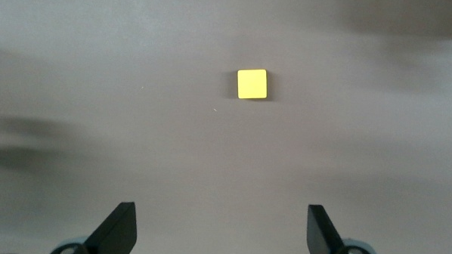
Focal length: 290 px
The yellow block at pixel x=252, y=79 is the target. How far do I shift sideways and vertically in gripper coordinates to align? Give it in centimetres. Right by 3.0 cm; up by 6.4 cm.
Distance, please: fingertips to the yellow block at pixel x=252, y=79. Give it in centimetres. Roughly 36.1 cm.
